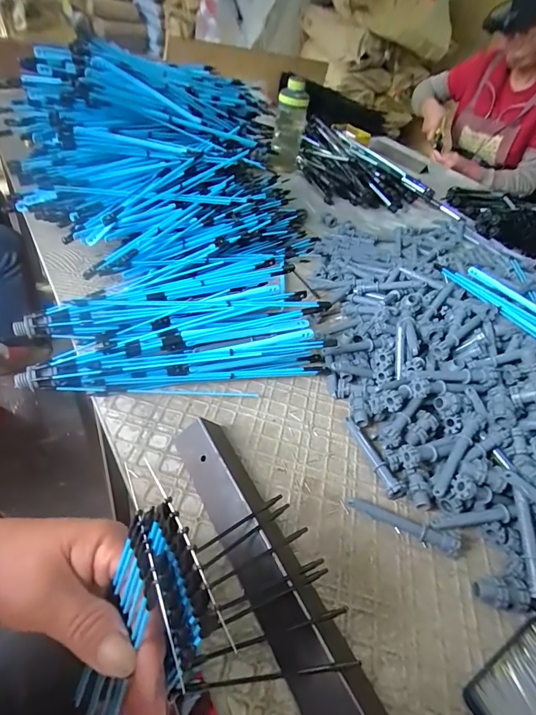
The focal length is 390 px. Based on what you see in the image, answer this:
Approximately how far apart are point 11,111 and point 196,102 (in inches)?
11.68

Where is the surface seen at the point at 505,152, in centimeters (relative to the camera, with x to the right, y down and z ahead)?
(76.7, -66.1, 127.1)

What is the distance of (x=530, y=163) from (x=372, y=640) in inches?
59.38

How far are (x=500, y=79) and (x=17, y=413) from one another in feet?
6.058

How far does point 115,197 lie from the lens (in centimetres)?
53.6

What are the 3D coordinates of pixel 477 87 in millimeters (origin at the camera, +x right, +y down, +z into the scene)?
(690, -887, 1296)

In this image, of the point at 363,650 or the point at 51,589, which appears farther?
the point at 363,650

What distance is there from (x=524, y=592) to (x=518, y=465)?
0.345 ft

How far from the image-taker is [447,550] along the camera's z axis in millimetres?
335

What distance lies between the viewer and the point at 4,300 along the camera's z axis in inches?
41.55

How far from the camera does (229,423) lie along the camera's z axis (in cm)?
40.6

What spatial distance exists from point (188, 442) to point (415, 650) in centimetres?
23.9

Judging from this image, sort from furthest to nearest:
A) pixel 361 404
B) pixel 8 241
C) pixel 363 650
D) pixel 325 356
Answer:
1. pixel 8 241
2. pixel 325 356
3. pixel 361 404
4. pixel 363 650

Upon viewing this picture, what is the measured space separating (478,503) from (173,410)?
304mm

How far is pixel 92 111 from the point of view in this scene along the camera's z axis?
0.524 metres

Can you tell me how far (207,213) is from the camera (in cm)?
57.5

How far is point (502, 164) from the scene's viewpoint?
1.291m

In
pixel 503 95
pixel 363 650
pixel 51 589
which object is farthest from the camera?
pixel 503 95

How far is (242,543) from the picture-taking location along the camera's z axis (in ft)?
0.992

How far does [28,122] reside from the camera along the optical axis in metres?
0.581

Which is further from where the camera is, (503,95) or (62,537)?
(503,95)

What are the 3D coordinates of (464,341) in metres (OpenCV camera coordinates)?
(0.227, -0.018, 0.454)

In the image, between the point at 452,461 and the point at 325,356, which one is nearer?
the point at 452,461
